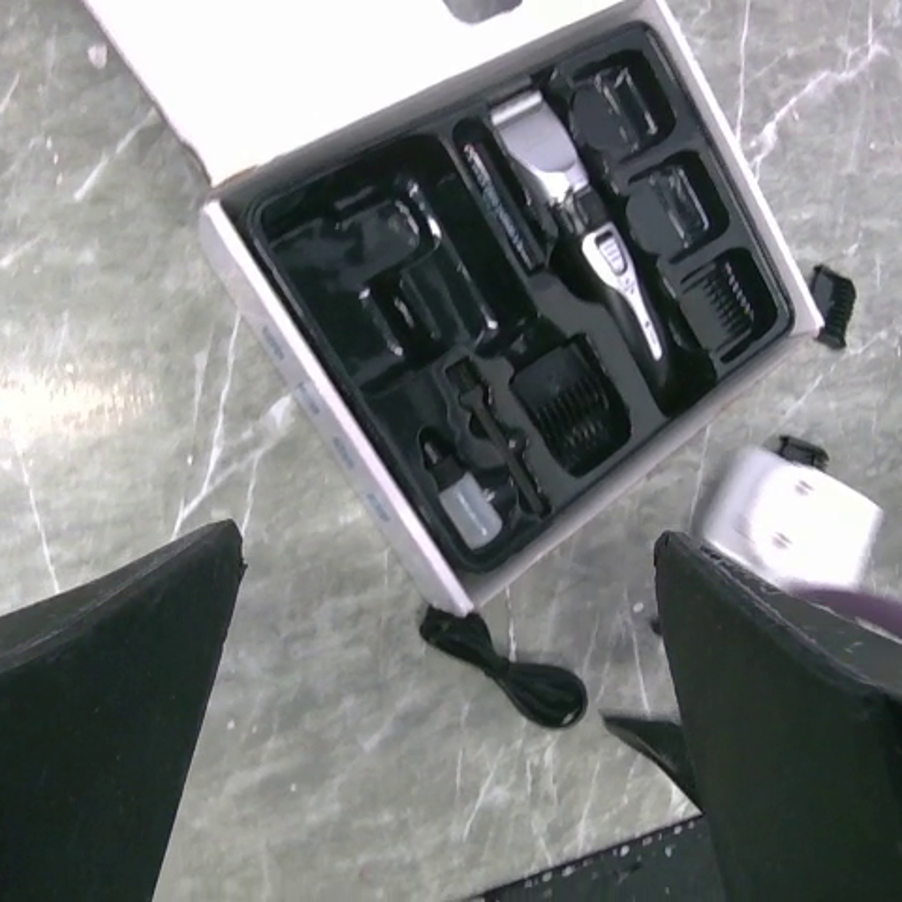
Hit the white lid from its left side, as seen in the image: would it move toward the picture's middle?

yes

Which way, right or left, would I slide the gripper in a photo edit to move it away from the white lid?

right

